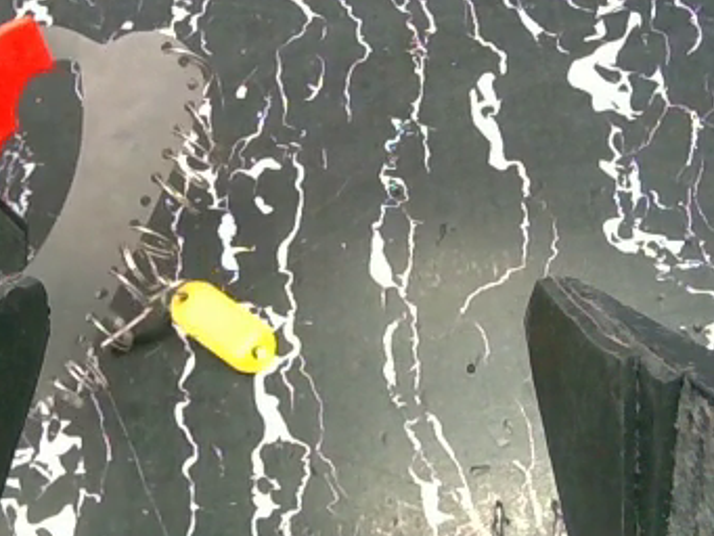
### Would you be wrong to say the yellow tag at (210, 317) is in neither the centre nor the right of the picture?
No.

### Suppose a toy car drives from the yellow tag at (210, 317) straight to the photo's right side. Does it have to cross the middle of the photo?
Yes.

